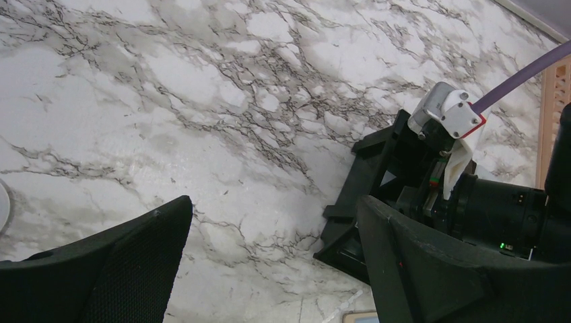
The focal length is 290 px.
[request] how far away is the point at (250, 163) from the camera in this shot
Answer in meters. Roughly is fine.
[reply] The point at (250, 163) appears at a camera distance of 0.33 meters.
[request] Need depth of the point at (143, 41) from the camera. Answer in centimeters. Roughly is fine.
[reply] The point at (143, 41) sits 31 centimeters from the camera.
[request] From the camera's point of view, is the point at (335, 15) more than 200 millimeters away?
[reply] Yes
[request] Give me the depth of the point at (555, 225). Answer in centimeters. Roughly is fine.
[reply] The range from the camera to the point at (555, 225) is 20 centimeters.
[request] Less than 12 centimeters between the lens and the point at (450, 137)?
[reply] No
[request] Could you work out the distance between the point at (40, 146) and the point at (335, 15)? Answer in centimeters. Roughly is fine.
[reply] Measured point to point, the point at (40, 146) and the point at (335, 15) are 37 centimeters apart.
